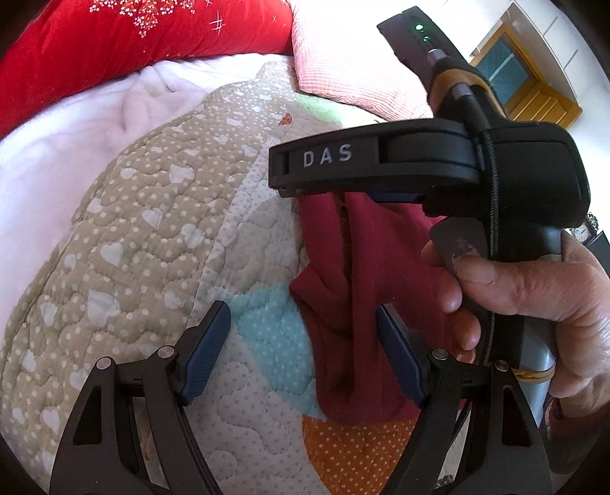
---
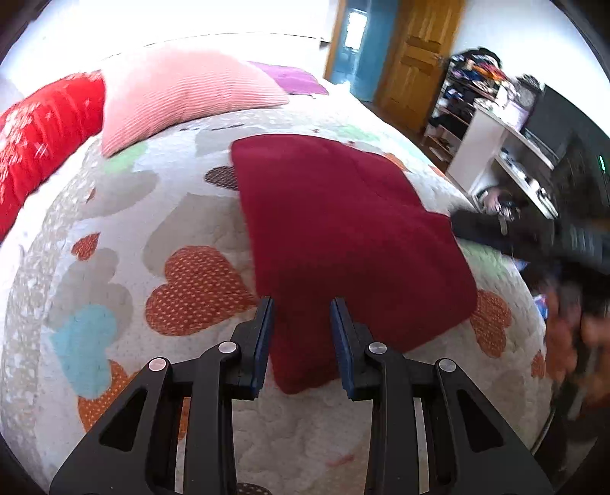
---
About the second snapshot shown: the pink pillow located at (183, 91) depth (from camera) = 310 mm.
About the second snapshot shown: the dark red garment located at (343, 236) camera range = 156 mm.
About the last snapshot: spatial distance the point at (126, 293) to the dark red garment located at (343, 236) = 180 mm.
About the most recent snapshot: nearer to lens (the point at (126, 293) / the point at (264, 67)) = The point at (126, 293).
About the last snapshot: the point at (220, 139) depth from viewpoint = 325 mm.
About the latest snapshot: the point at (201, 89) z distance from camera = 331 mm.
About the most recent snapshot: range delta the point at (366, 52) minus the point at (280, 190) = 1983 mm.
